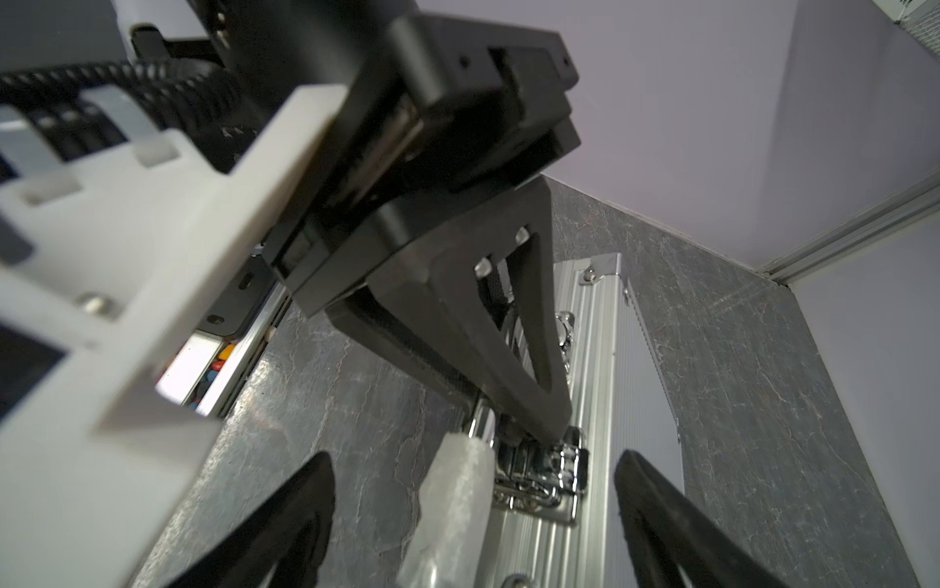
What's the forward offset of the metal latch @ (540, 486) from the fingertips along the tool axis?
About 0.6 cm along the axis.
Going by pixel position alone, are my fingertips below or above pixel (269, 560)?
The fingertips appear above pixel (269, 560) in the photo.
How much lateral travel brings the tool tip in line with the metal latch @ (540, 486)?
I'd say 2.2 cm to the right.
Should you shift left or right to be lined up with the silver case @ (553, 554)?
It's right for the silver case @ (553, 554).
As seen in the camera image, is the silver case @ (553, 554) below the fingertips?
Yes.
